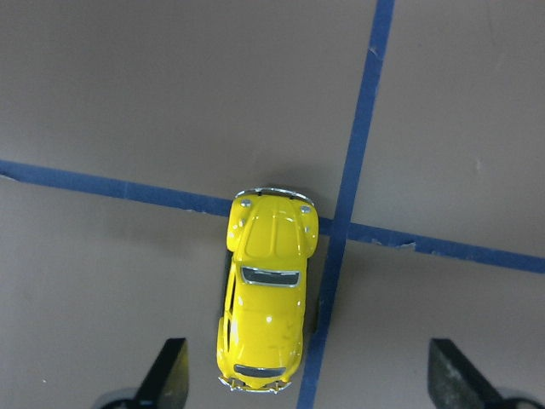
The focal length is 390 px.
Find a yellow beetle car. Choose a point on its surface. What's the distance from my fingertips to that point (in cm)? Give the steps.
Where the fingertips would meet: at (305, 347), depth ~ 16.0 cm
Yellow beetle car: at (273, 221), depth ~ 19.4 cm
Ahead = object depth - fingertip depth = 19.4 - 16.0 = 3.4 cm
Right of the fingertips ~ -1.3 cm
Down from the fingertips ~ -5.0 cm
Distance = sqrt(ahead**2 + right**2 + down**2) = sqrt(3.4**2 + (-1.3)**2 + (-5.0)**2) = 6.2 cm
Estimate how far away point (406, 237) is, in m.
0.230
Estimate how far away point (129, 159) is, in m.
0.213
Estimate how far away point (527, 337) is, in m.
0.245
